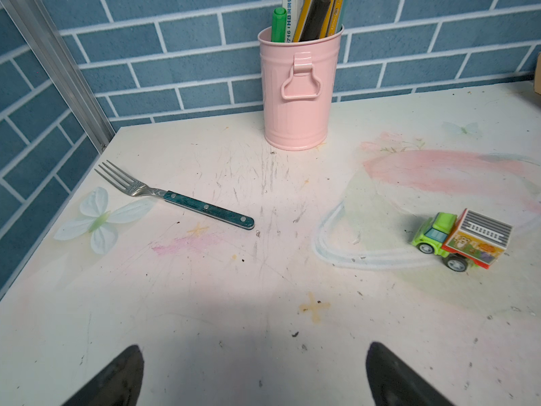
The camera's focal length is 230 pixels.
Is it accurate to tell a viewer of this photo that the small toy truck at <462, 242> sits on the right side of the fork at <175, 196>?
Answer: yes
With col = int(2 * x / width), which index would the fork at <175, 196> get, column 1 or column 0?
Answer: column 0
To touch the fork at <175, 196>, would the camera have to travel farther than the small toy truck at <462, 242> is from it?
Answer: yes
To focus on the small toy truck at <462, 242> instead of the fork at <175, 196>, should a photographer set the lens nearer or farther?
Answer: nearer
